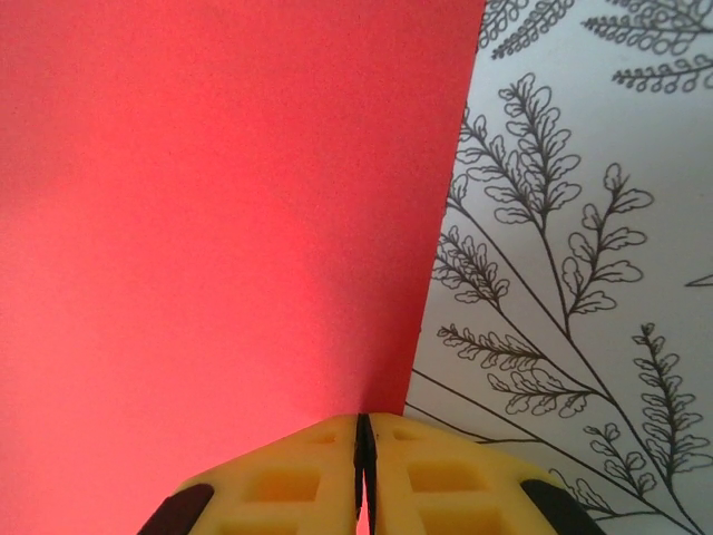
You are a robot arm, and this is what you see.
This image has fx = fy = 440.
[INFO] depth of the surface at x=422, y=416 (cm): 9
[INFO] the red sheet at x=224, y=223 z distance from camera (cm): 9
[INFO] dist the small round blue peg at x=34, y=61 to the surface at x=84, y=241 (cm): No small round blue peg in view.
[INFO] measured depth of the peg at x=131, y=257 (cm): Not visible.
